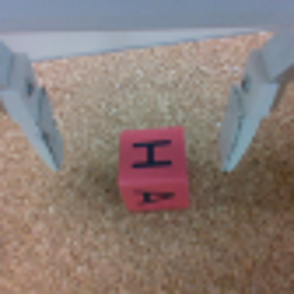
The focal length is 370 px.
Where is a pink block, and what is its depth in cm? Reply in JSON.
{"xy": [152, 173], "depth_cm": 18.4}
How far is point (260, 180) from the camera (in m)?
0.217
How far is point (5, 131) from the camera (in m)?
0.258
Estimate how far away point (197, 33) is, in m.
0.289
